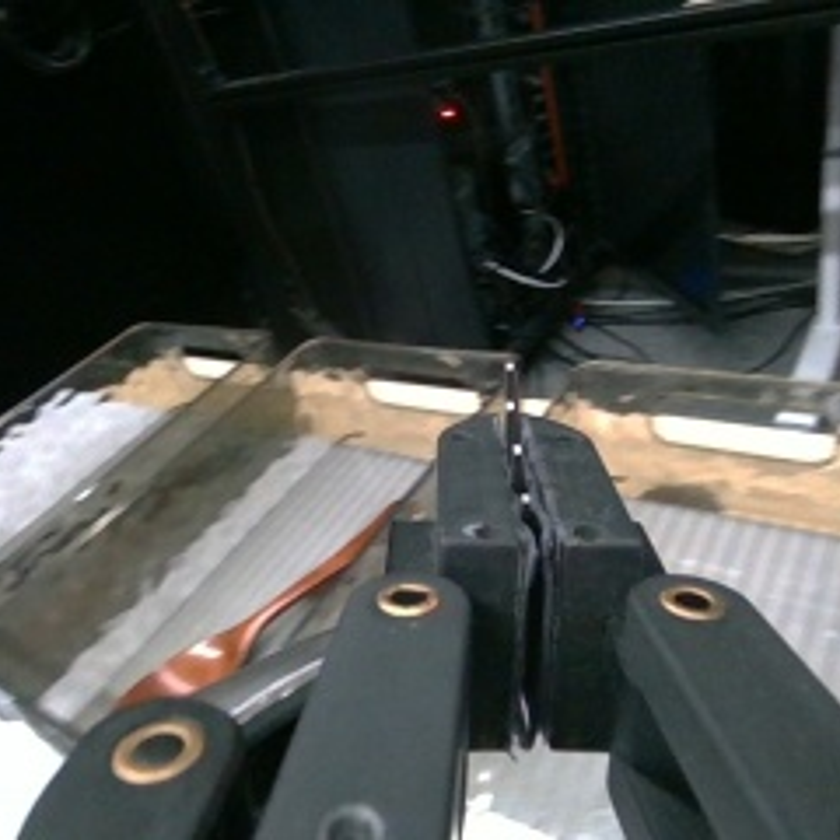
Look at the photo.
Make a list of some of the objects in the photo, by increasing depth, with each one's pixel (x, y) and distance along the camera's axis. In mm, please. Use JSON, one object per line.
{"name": "orange spoon", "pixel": [222, 656], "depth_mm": 363}
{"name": "black cable", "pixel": [792, 299], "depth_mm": 1697}

